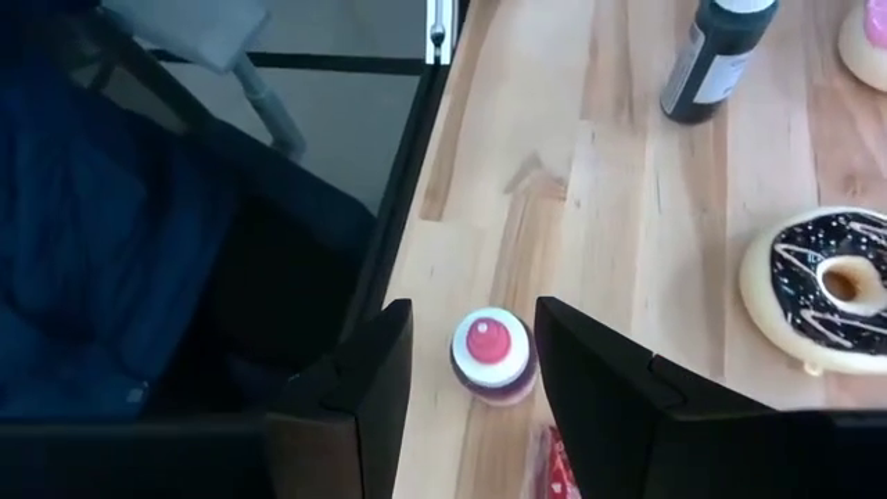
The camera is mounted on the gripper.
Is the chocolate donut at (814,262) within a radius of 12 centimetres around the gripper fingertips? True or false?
false
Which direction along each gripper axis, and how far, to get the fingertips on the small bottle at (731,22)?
right by 12.8 centimetres, up by 8.1 centimetres, forward by 14.3 centimetres
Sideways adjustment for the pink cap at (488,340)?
right by 0.5 centimetres
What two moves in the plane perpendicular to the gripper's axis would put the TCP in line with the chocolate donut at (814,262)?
right by 16.5 centimetres, down by 2.6 centimetres
